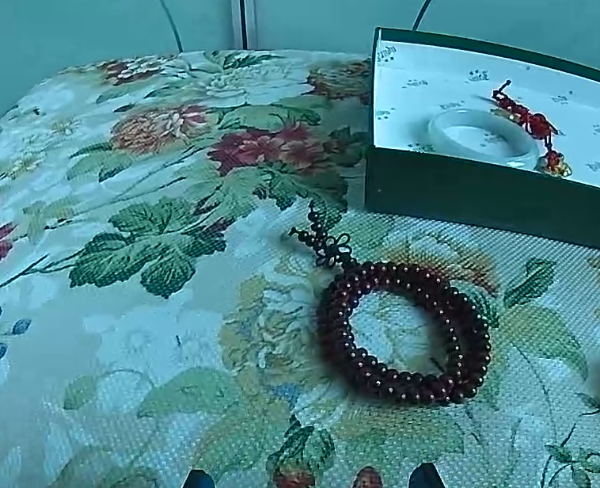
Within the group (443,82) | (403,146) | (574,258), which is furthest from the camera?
(443,82)

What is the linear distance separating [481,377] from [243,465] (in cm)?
8.6

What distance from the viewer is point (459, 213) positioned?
225 mm

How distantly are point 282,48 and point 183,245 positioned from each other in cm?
32.0

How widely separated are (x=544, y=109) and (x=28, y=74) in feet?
1.802

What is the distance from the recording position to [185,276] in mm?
205

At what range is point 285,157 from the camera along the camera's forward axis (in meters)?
0.276

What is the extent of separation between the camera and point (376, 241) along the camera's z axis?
0.720ft

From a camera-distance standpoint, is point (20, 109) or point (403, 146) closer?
point (403, 146)

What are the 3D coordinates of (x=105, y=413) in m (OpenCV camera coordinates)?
(-0.070, 0.057, 0.156)

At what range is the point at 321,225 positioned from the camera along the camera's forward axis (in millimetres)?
229

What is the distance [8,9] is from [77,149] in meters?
0.321

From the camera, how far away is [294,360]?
17.1 cm

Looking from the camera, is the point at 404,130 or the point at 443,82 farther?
the point at 443,82

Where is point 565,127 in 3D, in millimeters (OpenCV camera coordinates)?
(197, -99, 325)

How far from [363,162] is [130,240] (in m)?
0.132

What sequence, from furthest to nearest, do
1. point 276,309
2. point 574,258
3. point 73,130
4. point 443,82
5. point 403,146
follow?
point 443,82 > point 73,130 > point 403,146 > point 574,258 > point 276,309

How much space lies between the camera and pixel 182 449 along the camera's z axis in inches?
5.73

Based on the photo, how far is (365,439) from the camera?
0.147 meters

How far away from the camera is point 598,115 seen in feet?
1.156

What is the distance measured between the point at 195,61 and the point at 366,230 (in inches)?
10.89

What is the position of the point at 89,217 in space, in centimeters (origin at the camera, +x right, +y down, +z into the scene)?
(-11.1, -1.8, 24.2)

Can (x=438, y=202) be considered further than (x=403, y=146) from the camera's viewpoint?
No
